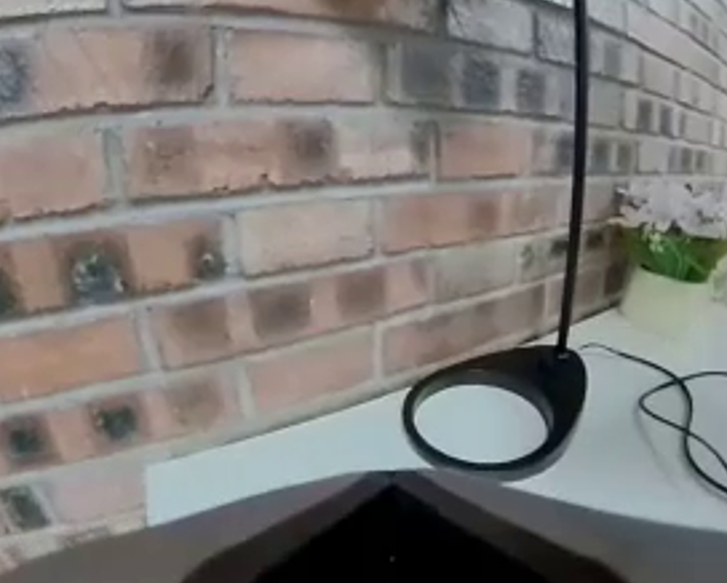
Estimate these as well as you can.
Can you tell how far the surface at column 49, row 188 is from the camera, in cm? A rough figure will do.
21 cm

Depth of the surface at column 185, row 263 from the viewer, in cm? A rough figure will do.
26 cm

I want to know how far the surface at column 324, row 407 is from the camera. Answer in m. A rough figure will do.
0.35 m

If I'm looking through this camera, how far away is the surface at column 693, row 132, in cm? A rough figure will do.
55 cm

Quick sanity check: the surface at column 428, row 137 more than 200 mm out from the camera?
Yes

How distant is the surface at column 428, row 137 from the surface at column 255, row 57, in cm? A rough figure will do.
15 cm

